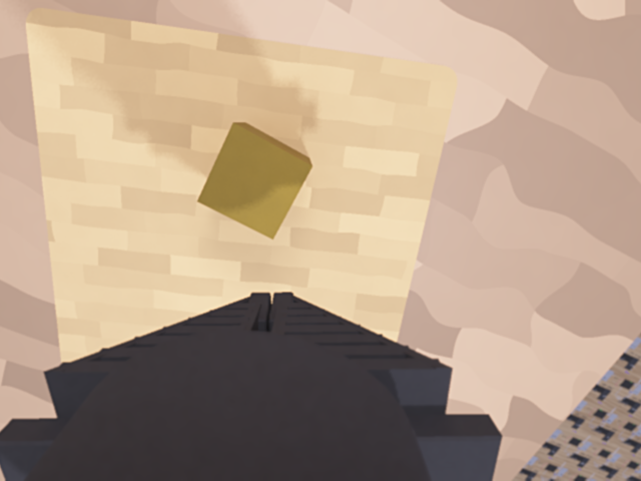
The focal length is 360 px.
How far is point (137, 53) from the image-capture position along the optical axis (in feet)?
0.727

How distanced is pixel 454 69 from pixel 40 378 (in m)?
0.399

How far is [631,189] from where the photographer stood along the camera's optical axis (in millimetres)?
274

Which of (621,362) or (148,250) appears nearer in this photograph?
(148,250)

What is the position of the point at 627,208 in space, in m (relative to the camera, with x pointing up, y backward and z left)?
(0.024, -0.279, -0.228)

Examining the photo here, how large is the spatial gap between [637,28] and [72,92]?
0.366 m

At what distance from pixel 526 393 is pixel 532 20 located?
0.295m

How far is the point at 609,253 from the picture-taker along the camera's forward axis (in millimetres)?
289

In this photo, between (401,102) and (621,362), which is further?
(621,362)

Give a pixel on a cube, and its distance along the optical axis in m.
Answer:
(254,179), 0.203 m

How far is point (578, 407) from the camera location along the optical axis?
4.780ft

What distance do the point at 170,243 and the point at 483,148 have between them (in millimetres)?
234

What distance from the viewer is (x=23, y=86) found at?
0.733ft

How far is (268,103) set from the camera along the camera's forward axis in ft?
0.776

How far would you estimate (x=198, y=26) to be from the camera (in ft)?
0.723

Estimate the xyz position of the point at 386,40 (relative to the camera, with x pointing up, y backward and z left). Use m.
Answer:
(0.127, -0.231, -0.041)

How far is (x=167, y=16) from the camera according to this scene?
0.713 ft

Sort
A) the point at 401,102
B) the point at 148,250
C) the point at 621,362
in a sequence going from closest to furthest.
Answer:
1. the point at 401,102
2. the point at 148,250
3. the point at 621,362
